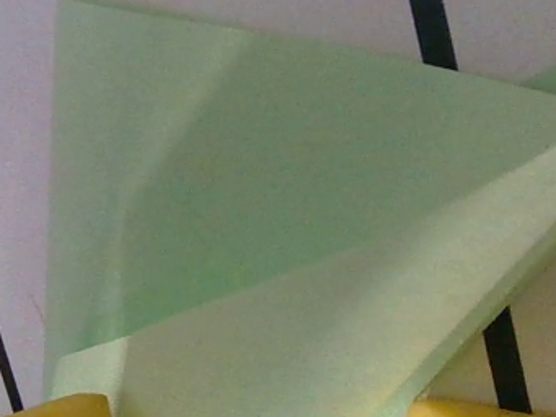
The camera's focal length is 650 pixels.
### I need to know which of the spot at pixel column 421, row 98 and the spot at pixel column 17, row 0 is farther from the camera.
spot at pixel column 17, row 0

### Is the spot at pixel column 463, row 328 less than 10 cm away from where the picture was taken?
Yes

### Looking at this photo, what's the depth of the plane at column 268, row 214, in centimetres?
9.3

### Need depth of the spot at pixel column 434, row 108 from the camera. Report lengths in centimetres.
8.0

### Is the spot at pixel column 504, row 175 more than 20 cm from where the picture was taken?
No

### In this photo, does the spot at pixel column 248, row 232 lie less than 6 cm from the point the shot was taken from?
No

